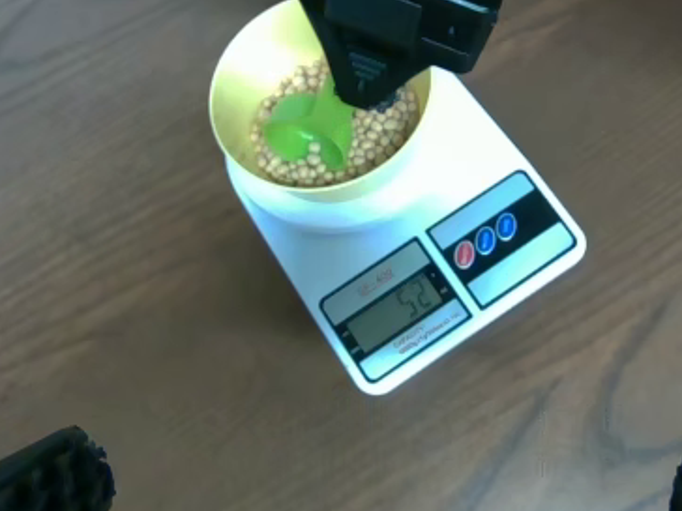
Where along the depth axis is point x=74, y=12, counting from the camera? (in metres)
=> 0.484 m
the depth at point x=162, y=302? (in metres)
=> 0.386 m
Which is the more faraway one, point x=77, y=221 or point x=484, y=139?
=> point x=77, y=221
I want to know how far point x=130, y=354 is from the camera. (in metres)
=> 0.378 m
